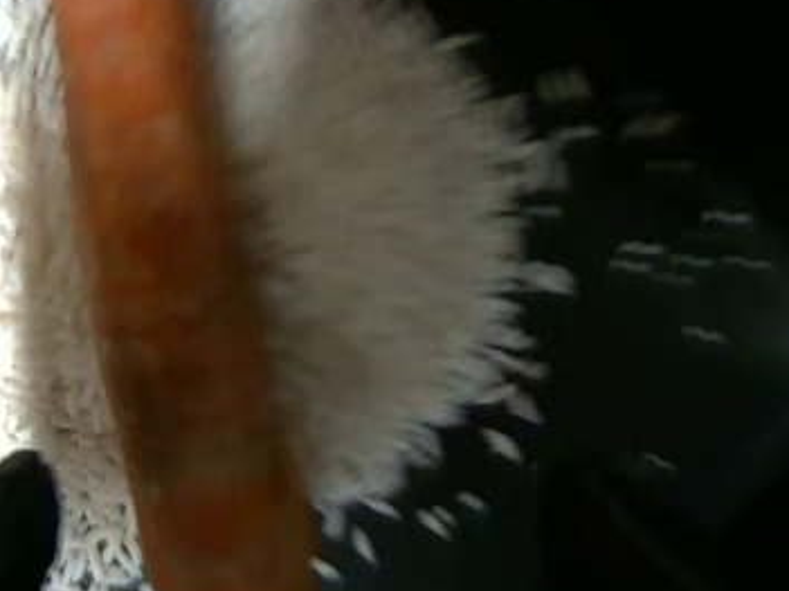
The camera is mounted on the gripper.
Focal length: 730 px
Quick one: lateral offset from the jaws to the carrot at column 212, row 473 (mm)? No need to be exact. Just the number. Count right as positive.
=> -10
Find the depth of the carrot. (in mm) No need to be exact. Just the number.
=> 100
